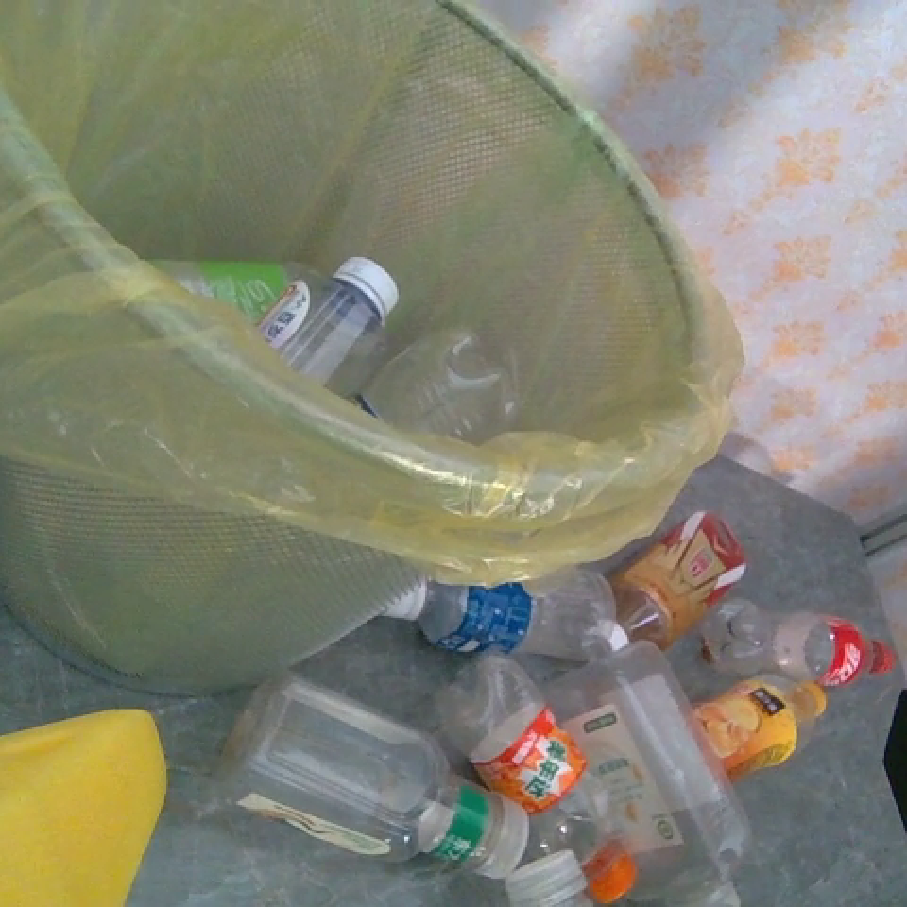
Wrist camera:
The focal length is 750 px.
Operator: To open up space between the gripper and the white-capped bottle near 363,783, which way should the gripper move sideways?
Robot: right
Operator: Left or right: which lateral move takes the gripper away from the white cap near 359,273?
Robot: right
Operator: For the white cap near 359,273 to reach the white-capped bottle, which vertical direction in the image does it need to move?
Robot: down
